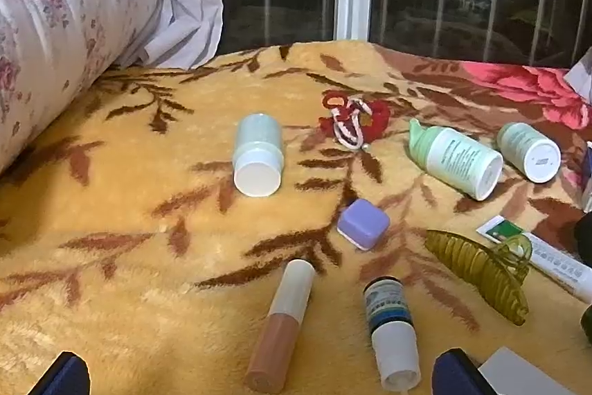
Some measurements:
Would a small pan to the right move the white tube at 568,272 closer to the edge of the picture?
no
In image terms, which way, right or left, should the gripper shift to go from the lilac cap at 364,222 over to the white tube?
right
